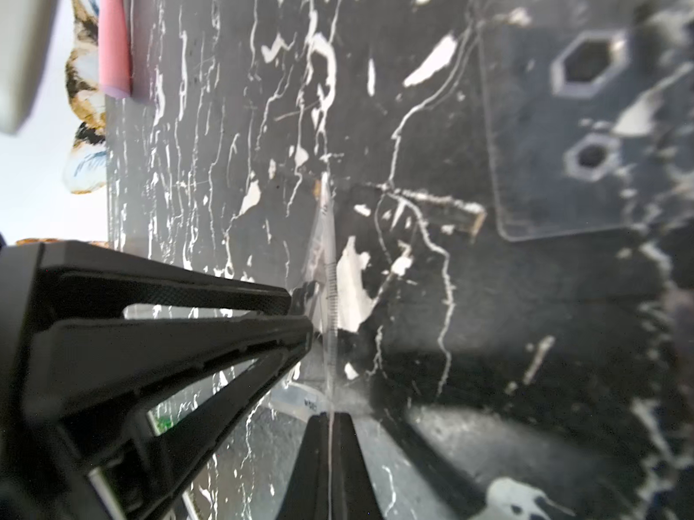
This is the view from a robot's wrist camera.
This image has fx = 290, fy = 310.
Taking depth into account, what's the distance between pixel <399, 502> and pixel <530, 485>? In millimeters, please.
45 millimeters or so.
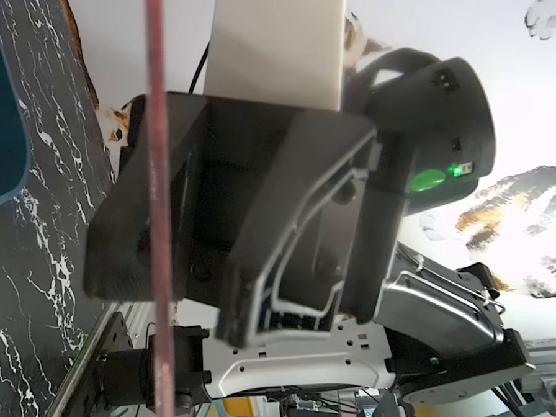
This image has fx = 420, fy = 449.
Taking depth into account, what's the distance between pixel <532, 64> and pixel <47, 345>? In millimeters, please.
722 millimeters or so.
